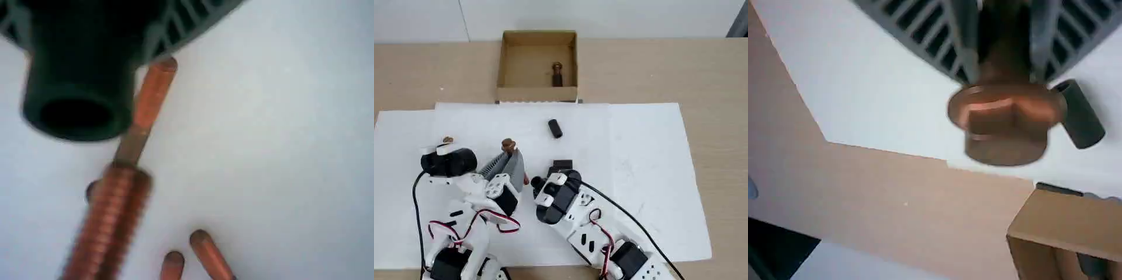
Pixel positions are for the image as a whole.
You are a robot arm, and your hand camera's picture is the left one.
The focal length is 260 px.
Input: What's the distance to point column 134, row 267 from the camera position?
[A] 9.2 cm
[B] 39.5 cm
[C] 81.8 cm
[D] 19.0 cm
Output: D
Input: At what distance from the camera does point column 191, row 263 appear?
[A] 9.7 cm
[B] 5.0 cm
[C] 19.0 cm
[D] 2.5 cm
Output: C
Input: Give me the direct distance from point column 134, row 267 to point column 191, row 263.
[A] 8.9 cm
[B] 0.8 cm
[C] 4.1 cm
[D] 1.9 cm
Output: C
